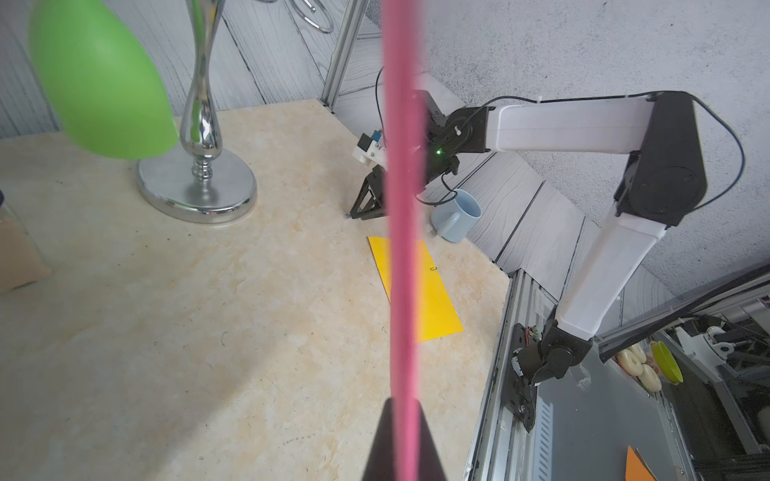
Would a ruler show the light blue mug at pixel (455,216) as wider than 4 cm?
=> yes
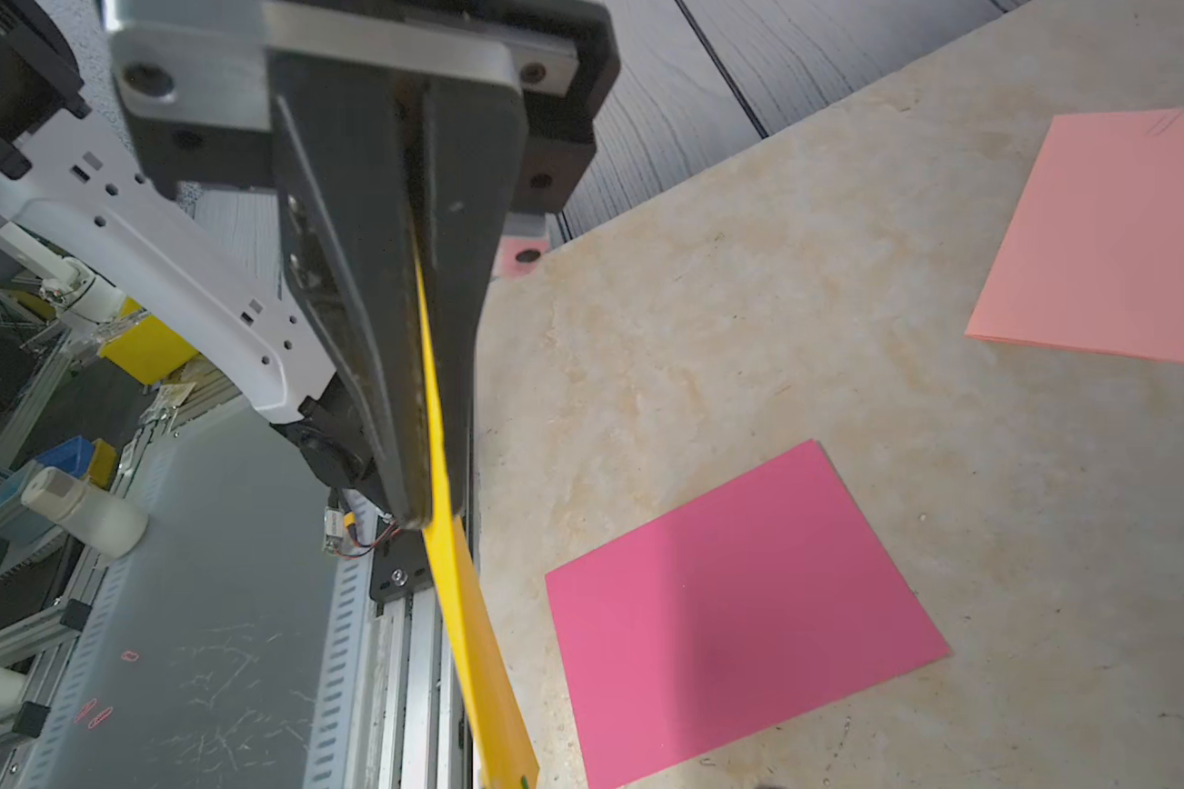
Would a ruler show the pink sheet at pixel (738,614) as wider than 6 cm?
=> yes
